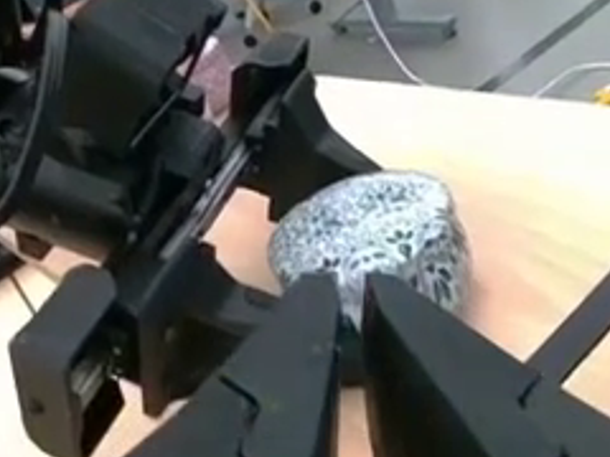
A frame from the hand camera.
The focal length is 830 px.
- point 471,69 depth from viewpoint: 2821 millimetres
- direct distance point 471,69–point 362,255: 2691 millimetres
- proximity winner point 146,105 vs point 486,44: point 146,105
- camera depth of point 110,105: 252 millimetres
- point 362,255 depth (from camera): 247 millimetres
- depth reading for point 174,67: 250 millimetres
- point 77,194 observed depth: 264 millimetres
